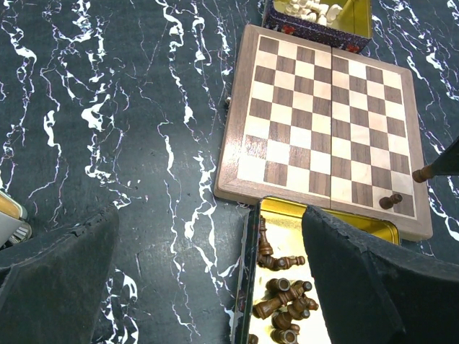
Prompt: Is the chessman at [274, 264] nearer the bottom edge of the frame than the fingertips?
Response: yes

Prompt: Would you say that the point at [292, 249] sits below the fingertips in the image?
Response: yes

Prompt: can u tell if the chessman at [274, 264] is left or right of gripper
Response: right

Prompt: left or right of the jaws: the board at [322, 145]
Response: right

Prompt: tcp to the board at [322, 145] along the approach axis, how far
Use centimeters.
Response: 21.6 cm

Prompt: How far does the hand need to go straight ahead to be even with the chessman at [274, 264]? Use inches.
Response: 2.6 in

